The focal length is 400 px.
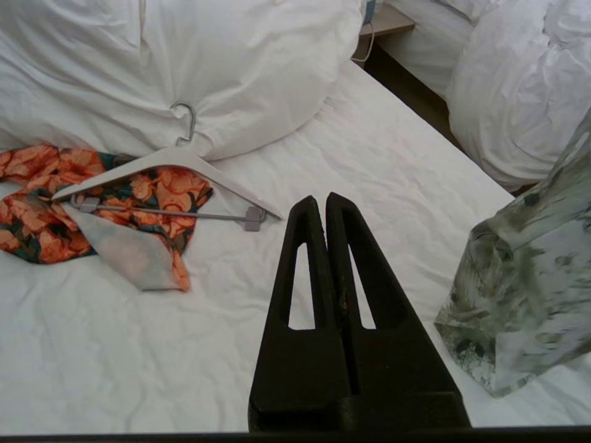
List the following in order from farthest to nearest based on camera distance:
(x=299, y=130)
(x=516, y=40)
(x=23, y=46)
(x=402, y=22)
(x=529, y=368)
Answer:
1. (x=402, y=22)
2. (x=516, y=40)
3. (x=299, y=130)
4. (x=23, y=46)
5. (x=529, y=368)

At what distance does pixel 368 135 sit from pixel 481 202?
0.30 m

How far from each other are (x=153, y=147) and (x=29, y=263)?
314 mm

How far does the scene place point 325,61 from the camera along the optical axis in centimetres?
96.8

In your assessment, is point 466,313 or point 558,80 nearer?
point 466,313

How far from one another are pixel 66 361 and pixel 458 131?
1331 millimetres

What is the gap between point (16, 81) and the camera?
2.564ft

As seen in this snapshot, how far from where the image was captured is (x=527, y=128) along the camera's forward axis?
1.24 m

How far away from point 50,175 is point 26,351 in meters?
0.35

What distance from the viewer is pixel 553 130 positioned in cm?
118.5

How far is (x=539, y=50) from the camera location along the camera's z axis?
1.23 meters

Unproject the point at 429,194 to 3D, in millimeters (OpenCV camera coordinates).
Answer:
(287, -57, 867)

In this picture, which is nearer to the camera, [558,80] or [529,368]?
[529,368]

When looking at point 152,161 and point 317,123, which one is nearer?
point 152,161

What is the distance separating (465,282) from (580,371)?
0.891 ft

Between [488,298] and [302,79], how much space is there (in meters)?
0.62

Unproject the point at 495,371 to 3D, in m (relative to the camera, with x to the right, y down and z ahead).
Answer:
(0.284, 0.213, 0.568)

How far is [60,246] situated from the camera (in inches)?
27.46

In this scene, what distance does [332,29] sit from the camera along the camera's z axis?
99.4 centimetres

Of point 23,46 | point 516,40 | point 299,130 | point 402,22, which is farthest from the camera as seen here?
point 402,22

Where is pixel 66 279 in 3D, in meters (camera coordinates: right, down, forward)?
(-0.402, 0.101, 0.686)

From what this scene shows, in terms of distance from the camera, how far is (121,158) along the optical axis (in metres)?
0.81

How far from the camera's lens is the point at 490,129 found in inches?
50.46
